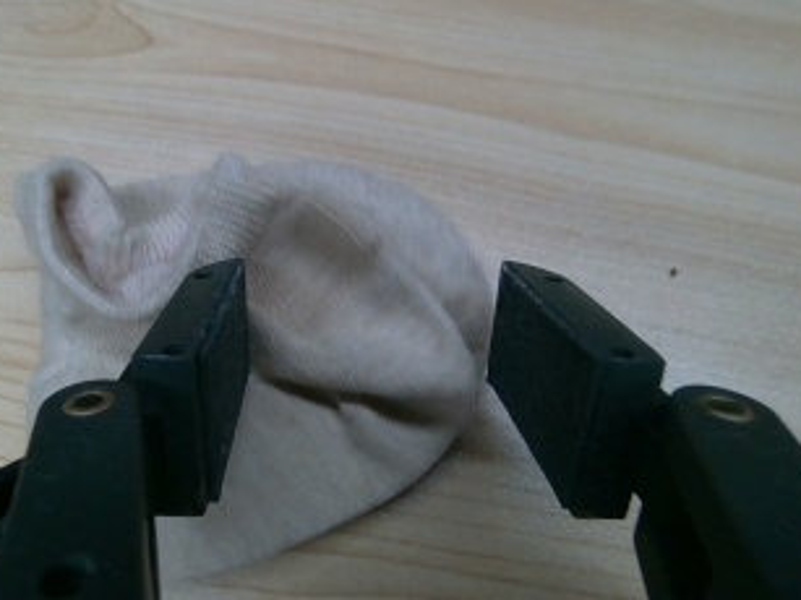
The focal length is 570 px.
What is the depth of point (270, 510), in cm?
9.3
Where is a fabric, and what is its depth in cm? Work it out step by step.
Position in the image: (319, 421)
Opposite edges: (248, 166), (273, 551)
Apparent size = sqrt((273 - 248)^2 + (551 - 166)^2) = 386 px
Actual size ≈ 6.6 cm
Depth = focal length * actual size / apparent size = 570 * 6.6 / 386 = 9.7 cm
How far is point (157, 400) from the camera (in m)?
0.069
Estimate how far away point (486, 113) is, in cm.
14.0
